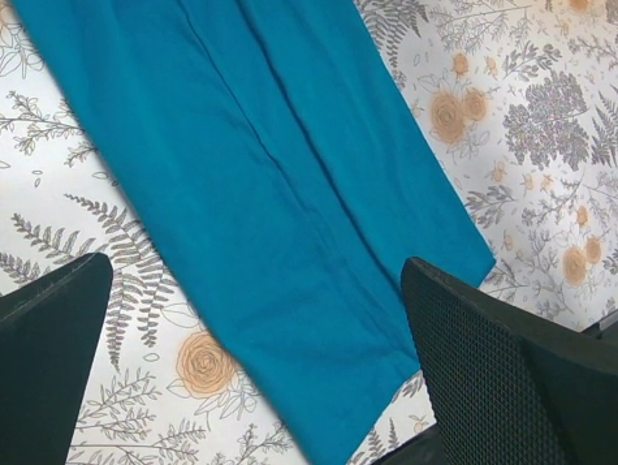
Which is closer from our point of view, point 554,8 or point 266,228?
point 266,228

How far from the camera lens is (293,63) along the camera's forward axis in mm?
353

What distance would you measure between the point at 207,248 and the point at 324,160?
108 mm

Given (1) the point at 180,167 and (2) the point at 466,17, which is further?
(2) the point at 466,17

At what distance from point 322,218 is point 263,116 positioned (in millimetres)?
82

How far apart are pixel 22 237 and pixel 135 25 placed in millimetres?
140

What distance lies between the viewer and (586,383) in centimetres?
7.0

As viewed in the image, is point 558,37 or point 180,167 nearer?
point 180,167

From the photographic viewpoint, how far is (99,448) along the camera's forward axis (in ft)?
0.895

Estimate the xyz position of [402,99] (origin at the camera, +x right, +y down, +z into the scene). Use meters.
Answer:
(0.074, -0.106, 0.410)

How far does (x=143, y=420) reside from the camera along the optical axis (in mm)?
288

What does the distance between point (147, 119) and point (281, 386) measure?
187mm

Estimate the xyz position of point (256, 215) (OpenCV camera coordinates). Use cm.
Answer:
(-3.4, -1.1, 33.3)

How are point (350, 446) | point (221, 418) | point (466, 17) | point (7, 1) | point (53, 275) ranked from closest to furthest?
point (53, 275), point (7, 1), point (221, 418), point (350, 446), point (466, 17)

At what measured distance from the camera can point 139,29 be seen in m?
0.292

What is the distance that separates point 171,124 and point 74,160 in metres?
0.061

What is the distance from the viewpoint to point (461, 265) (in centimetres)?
44.1

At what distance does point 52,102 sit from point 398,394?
315 millimetres

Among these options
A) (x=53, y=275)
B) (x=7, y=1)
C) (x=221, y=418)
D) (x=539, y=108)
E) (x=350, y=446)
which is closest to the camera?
(x=53, y=275)

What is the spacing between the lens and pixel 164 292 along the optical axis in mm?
298

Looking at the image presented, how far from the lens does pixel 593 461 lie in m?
0.070

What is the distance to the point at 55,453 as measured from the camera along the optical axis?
0.110 metres

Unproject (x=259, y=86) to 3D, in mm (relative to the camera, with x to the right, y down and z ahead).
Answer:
(-33, -98, 339)
